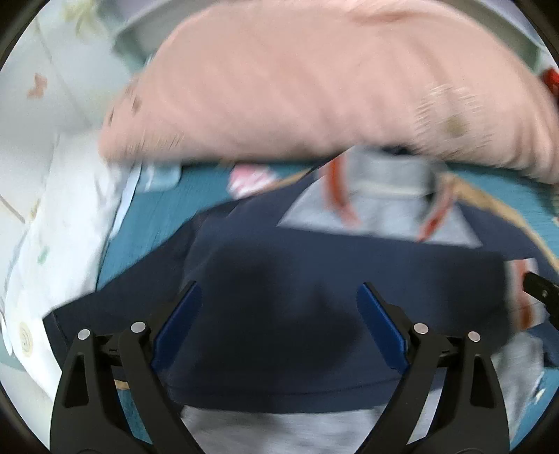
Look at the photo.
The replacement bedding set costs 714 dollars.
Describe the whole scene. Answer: A dark navy garment with grey and orange-brown parts lies on a teal sheet. A puffy pink item with white patterns is behind it, and pale patterned fabric is at the left. Two dark gripper fingers reach in from the bottom.
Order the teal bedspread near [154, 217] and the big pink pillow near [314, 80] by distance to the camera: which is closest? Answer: The big pink pillow
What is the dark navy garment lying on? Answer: A teal sheet
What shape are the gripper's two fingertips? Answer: They are flat pads with rounded ends, angled towards each other.
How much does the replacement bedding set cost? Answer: 714 dollars
